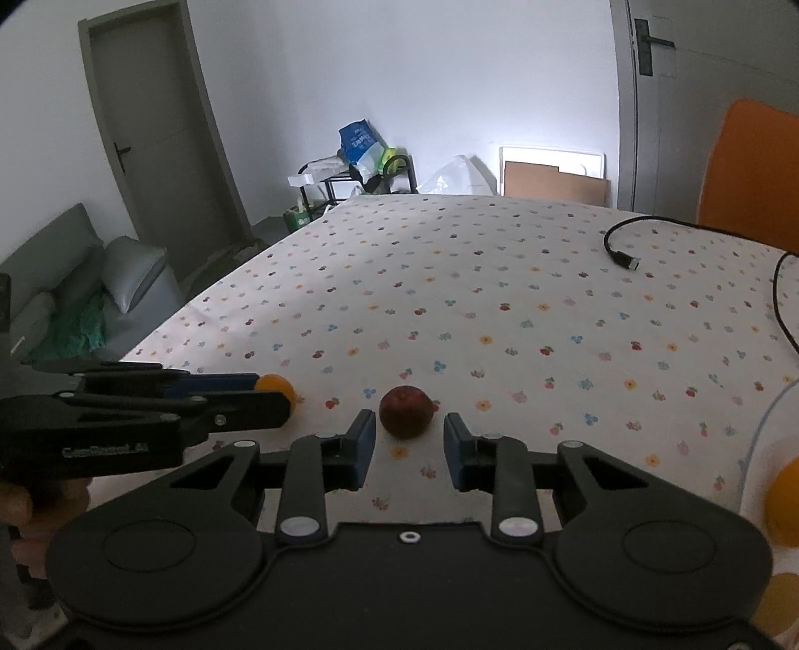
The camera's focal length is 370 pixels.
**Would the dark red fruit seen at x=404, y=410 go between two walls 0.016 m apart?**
no

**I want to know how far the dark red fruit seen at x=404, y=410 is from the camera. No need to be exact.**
It's about 0.17 m away.

